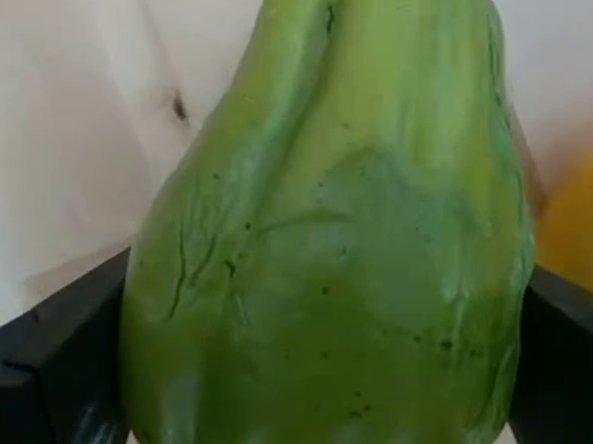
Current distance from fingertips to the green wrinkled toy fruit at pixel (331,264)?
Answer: The fingertips are 4.2 centimeters from the green wrinkled toy fruit.
